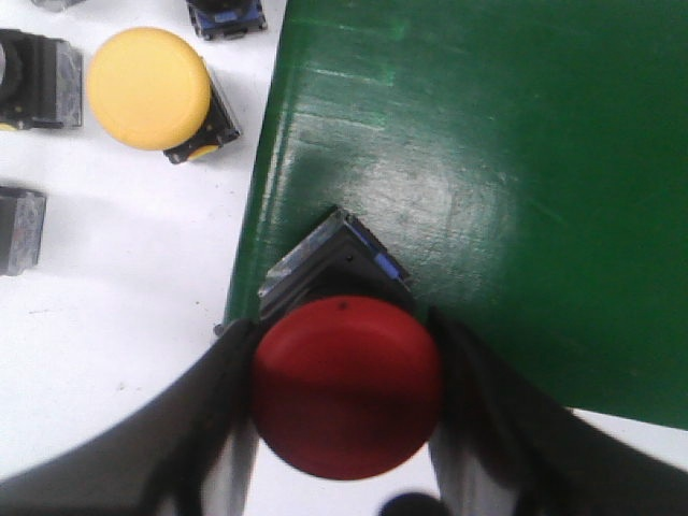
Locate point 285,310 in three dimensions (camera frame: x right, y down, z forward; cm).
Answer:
(-1.5, 2.0, 13.6)

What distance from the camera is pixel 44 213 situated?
242 millimetres

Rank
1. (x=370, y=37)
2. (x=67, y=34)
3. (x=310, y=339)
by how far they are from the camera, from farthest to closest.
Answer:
(x=67, y=34), (x=370, y=37), (x=310, y=339)

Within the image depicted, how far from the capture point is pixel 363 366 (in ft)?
0.34

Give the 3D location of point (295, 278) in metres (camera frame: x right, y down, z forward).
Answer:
(-0.013, 0.012, 0.137)

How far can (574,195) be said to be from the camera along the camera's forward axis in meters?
0.18

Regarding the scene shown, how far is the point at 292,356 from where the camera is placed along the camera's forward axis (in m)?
0.10

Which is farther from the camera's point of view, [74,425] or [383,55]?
[74,425]

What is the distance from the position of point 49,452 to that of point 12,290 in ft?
0.26

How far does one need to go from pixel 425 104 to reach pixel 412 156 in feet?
0.06

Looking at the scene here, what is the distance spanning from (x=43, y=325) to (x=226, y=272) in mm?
88

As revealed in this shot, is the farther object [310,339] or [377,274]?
[377,274]

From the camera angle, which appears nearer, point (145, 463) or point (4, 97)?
point (145, 463)

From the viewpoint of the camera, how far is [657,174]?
0.18m

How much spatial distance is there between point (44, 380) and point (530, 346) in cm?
21.7

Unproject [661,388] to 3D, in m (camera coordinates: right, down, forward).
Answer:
(0.113, 0.055, 0.190)

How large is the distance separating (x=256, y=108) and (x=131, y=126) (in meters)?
0.08

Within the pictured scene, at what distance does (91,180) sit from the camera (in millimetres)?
241

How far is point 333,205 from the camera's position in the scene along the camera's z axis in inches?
7.03

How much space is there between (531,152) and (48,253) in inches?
8.35

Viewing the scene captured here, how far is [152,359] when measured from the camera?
251 millimetres

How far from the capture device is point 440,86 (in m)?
0.18

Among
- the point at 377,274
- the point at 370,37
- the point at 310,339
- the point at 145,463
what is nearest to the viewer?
the point at 145,463
